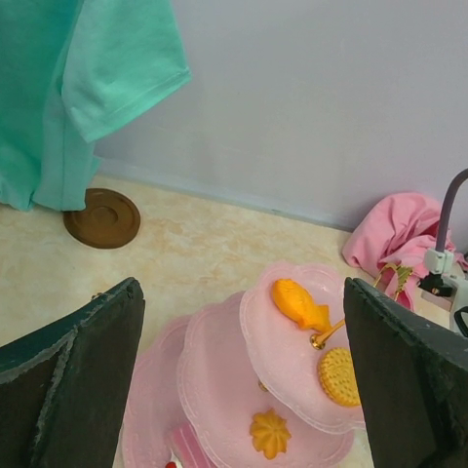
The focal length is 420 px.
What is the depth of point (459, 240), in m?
0.949
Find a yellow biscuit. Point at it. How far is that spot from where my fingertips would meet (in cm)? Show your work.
Where the fingertips would meet: at (242, 289), depth ≈ 14.9 cm
Yellow biscuit: at (334, 368), depth ≈ 34.3 cm
Forward = object depth − fingertip depth = 34.3 − 14.9 = 19.4 cm
Right of the fingertips ≈ 7.5 cm
Down from the fingertips ≈ 9.0 cm
Straight-line distance = √(forward² + right² + down²) = √(19.4² + 7.5² + 9.0²) = 22.7 cm
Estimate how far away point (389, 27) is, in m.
0.586
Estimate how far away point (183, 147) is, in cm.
70.7
